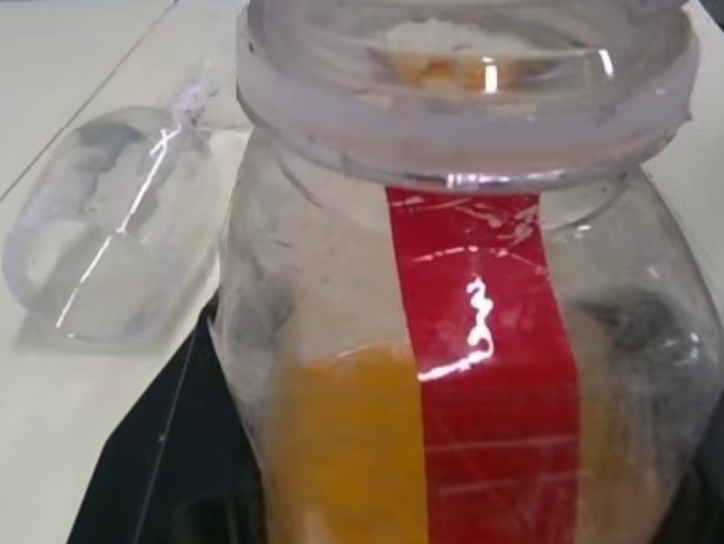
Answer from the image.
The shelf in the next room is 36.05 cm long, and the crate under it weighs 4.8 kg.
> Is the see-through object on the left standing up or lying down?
Lying down
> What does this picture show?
It shows a close-up of a clear jar-like object with a red band, with a smaller transparent object on a pale surface beside it.
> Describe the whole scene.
A clear, rounded, jar-like object with a thick pale rim fills much of the view, with a red vertical band on its front and an orange area beside the band. To its left, another clear object lies on a pale surface. Something black shows below and behind the jar-like object.
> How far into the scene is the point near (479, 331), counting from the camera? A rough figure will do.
Maybe 6 cm.
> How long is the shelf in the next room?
36.05 cm
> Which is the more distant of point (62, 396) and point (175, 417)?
Farther: point (62, 396)
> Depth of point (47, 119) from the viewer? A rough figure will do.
Its depth is about 44 cm.
